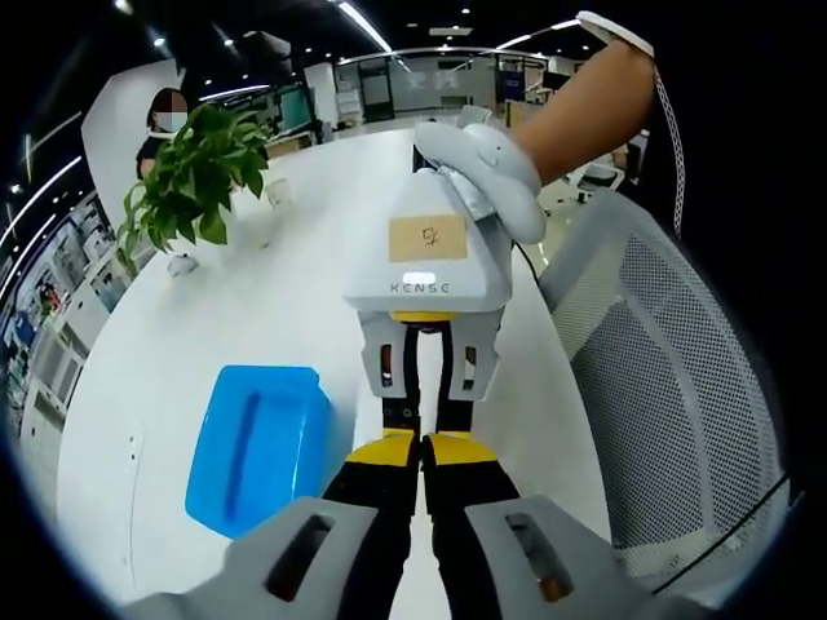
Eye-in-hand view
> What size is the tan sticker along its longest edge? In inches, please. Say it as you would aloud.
one inch
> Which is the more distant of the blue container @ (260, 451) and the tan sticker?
the blue container
